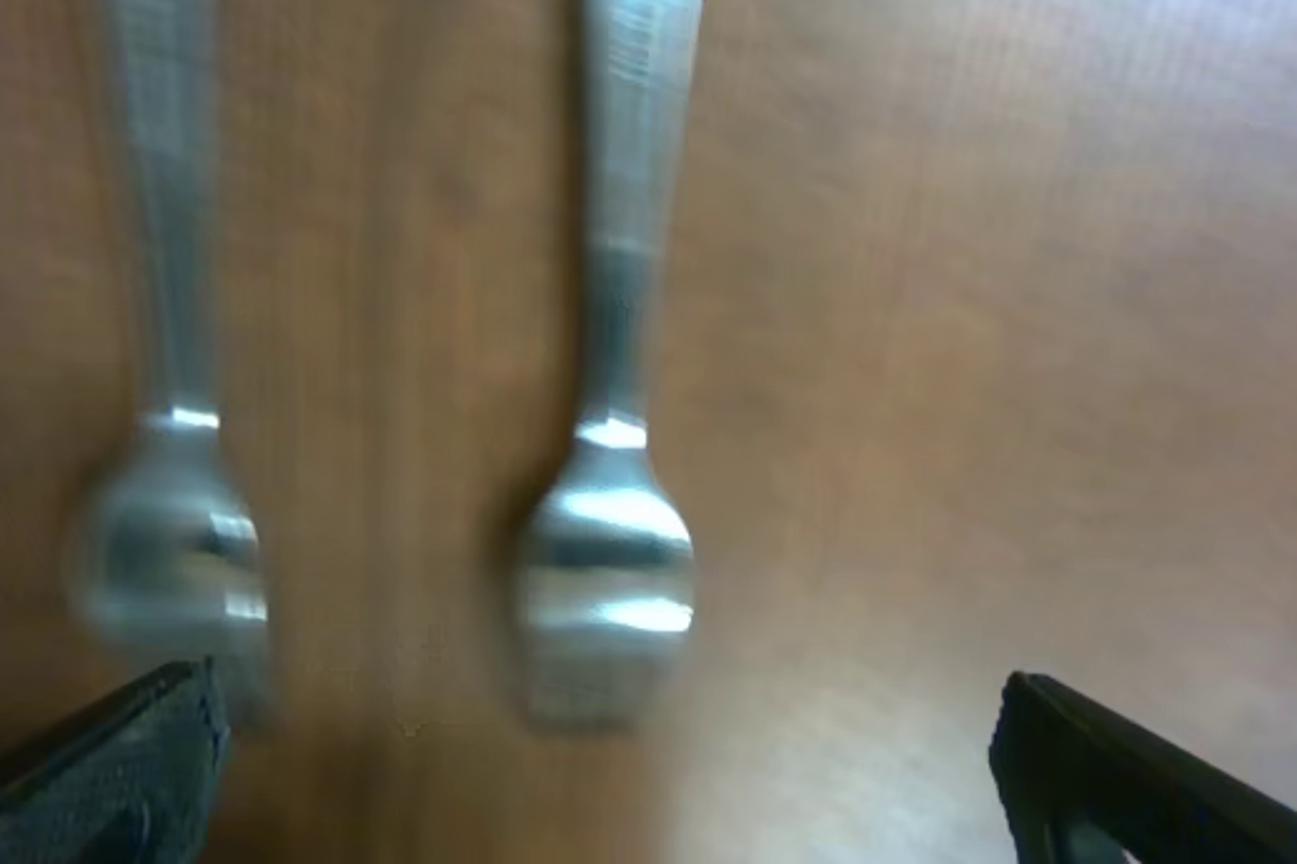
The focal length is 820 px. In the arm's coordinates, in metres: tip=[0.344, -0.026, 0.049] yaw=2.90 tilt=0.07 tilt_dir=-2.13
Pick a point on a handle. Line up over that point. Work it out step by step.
Handle: pixel (649, 78)
Where the gripper would land: (595, 485)
Error right in the image ≈ 0.008 m
Error up in the image ≈ 0.070 m
Image right, in the arm's axes = (cos(yaw), sin(yaw)) = (cos(2.90), sin(2.90)) = (-0.971, 0.239)
Image up, in the arm's axes = (-sin(yaw), cos(yaw)) = (-0.239, -0.971)
Move = error right × image right + error up × image up = 0.008 × (-0.971, 0.239) + 0.070 × (-0.239, -0.971) = (-0.024, -0.066) m
Goal = tip + move = (0.344, -0.026) + (-0.024, -0.066) = (0.320, -0.092) m
Length of the move = √((-0.024)² + (-0.066)²) = 0.070 m
Already lined up (within 0.02 m)? 0.070 ≥ 0.02, so no
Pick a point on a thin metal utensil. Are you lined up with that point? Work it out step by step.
Thin metal utensil: pixel (604, 574)
Where the gripper would land: (595, 485)
Error right in the image ≈ 0.002 m
Error up in the image ≈ -0.019 m
Image right, in the arm's axes = (cos(yaw), sin(yaw)) = (cos(2.90), sin(2.90)) = (-0.971, 0.239)
Image up, in the arm's axes = (-sin(yaw), cos(yaw)) = (-0.239, -0.971)
Move = error right × image right + error up × image up = 0.002 × (-0.971, 0.239) + (-0.019) × (-0.239, -0.971) = (0.003, 0.019) m
Goal = tip + move = (0.344, -0.026) + (0.003, 0.019) = (0.347, -0.007) m
Length of the move = √(0.003² + 0.019²) = 0.019 m
Lined up (within 0.02 m)? 0.019 < 0.02, so yes
